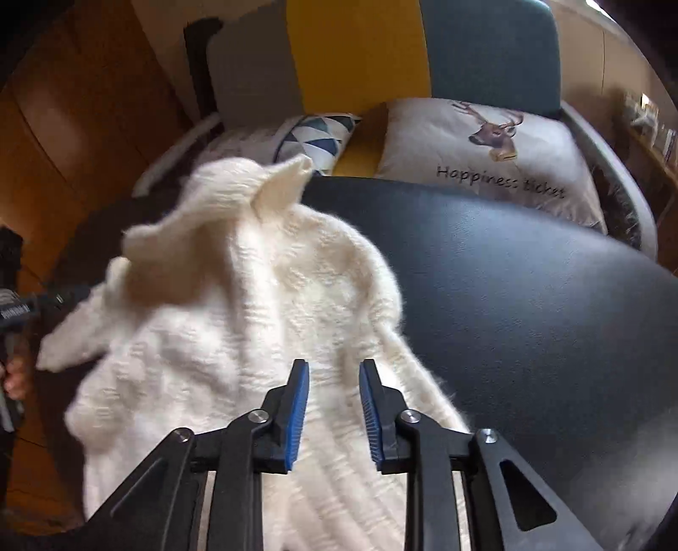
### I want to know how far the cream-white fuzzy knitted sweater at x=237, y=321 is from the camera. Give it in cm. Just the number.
13.9

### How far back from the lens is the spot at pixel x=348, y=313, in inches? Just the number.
6.5

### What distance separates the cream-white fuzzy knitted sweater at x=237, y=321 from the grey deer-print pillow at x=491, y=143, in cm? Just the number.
53.8

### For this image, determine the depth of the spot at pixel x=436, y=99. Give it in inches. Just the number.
17.8

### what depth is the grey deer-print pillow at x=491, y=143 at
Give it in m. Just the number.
0.380

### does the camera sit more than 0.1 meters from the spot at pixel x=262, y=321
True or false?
true

